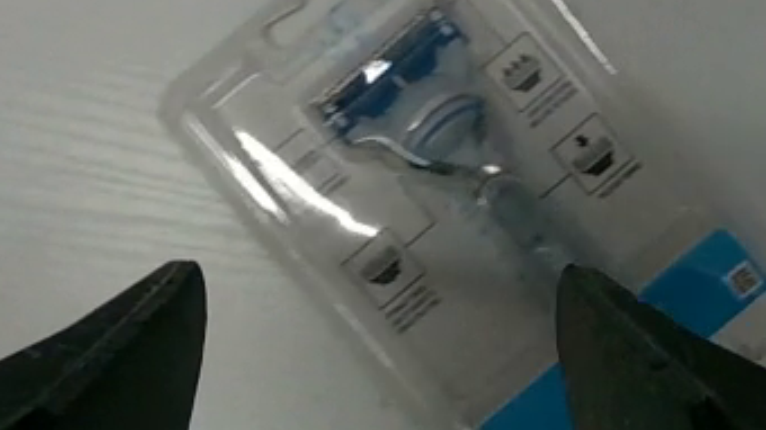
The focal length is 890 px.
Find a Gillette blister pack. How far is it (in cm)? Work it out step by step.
Position in the image: (417, 127)
Edge pixels: (381, 364), (653, 138)
Span in the image = sqrt((653 - 381)^2 + (364 - 138)^2) = 354 px
Actual span ≈ 9.4 cm
Distance = focal length * actual span / span in the image = 890 * 9.4 / 354 = 23.6 cm
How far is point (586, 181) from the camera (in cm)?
23.5
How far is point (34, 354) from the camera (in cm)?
10.1
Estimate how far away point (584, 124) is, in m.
0.24
